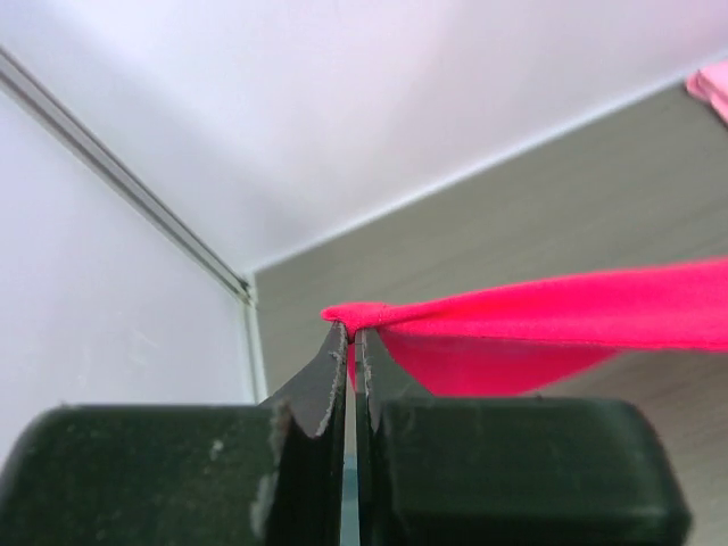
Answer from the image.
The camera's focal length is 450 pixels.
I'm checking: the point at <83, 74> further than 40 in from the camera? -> No
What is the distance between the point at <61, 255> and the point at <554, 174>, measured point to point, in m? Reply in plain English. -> From the point at <61, 255> to the point at <554, 174> it is 0.736 m.
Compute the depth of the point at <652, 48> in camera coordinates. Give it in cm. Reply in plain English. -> The point at <652, 48> is at a depth of 73.5 cm.
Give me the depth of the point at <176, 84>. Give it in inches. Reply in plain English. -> The depth of the point at <176, 84> is 23.8 in.
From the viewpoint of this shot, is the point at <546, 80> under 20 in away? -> No
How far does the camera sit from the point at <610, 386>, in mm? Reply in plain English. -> Relative to the camera, the point at <610, 386> sits at a depth of 560 mm.
